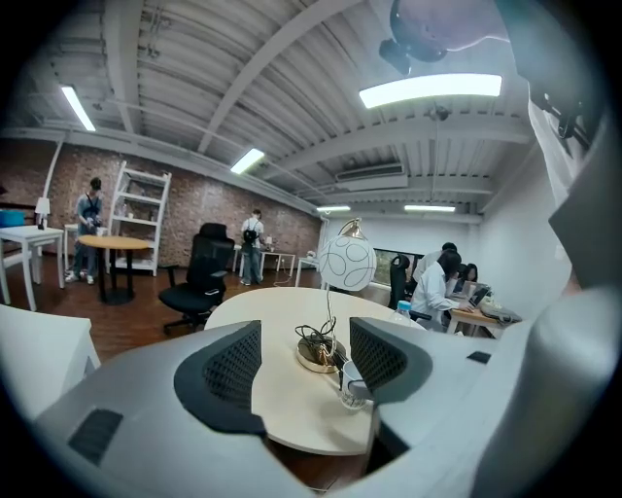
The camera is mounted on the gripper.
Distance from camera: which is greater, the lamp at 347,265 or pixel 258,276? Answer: Pixel 258,276.
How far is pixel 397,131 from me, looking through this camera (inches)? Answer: 62.2 in.
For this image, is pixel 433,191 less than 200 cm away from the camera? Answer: No.
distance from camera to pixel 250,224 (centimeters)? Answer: 322.6 cm.
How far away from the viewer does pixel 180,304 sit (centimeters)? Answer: 95.4 cm.
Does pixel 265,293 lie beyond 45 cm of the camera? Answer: Yes.
